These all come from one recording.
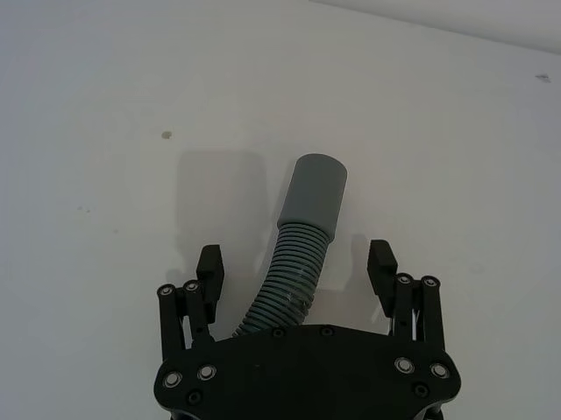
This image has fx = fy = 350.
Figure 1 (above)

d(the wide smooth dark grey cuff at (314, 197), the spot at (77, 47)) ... 20.4 centimeters
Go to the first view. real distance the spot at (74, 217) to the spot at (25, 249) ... 2.6 centimeters
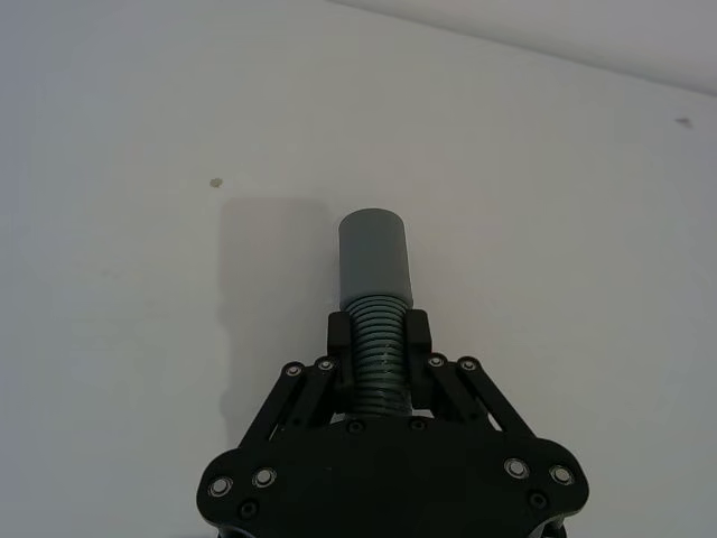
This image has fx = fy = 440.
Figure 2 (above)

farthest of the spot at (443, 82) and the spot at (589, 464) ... The spot at (443, 82)
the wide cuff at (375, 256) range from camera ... 17.7 centimeters
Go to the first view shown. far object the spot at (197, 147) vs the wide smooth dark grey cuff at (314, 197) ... The spot at (197, 147)
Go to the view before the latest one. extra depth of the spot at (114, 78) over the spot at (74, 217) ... 4.6 centimeters
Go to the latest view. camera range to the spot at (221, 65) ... 25.3 centimeters
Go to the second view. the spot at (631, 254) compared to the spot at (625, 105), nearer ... The spot at (631, 254)
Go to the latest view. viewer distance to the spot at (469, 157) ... 25.2 centimeters
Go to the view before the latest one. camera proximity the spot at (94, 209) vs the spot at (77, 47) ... The spot at (94, 209)
